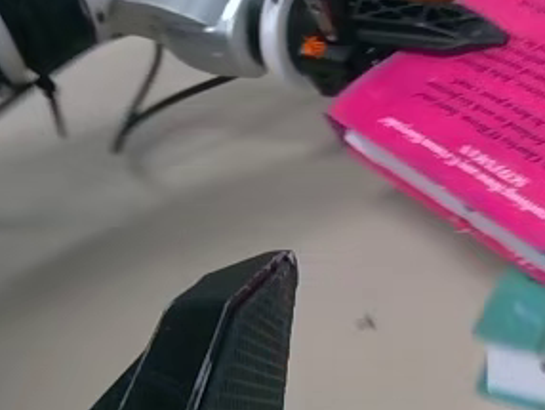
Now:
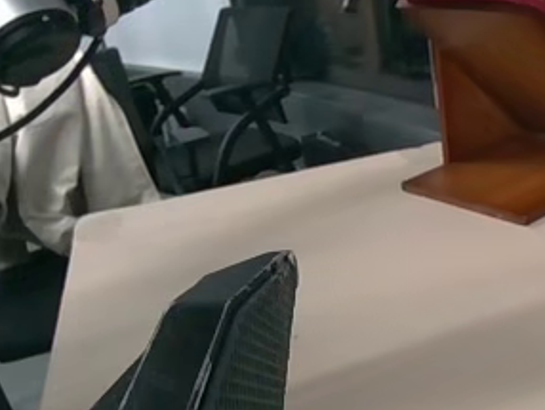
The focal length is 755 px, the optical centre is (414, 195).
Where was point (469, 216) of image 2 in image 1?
hidden
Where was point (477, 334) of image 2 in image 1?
hidden
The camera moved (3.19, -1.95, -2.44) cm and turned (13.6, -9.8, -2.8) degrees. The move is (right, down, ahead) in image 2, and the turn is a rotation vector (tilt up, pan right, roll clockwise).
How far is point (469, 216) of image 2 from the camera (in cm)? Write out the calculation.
Same point in image 1: hidden, so can't triangulate
Depth by eye ~ 66.9 cm
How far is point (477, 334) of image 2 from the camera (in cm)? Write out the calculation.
Same point in image 1: hidden, so can't triangulate
Depth by eye ~ 48.5 cm
